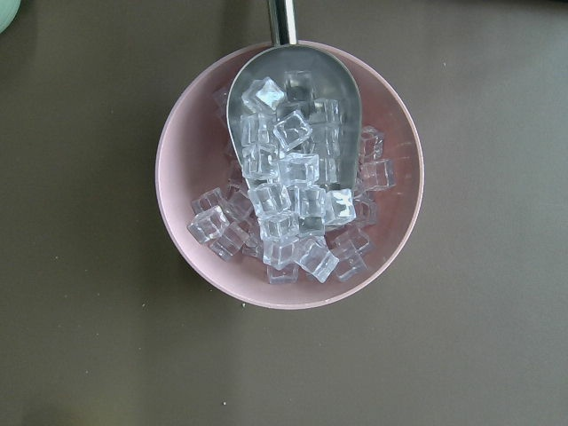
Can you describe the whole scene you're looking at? I'm looking down at a round pink bowl holding many clear cubes that look like ice. A metal scoop rests in the bowl with cubes piled on it, and its handle points toward the top of the view. The bowl sits on a plain dark surface, with a bit of something pale green at the top left corner.
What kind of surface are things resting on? A plain, dark grey-brown surface
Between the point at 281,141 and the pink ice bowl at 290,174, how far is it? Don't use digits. twenty-five millimetres
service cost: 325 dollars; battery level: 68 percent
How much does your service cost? The service cost is 325 dollars.
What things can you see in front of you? A bowl, clear cubes, a metal scoop
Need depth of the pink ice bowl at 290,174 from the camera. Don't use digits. three hundred five millimetres
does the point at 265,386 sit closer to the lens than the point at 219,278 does no
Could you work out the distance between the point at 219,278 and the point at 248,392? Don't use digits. one hundred fifty-six millimetres
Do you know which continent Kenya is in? Yes, Kenya is in Africa.
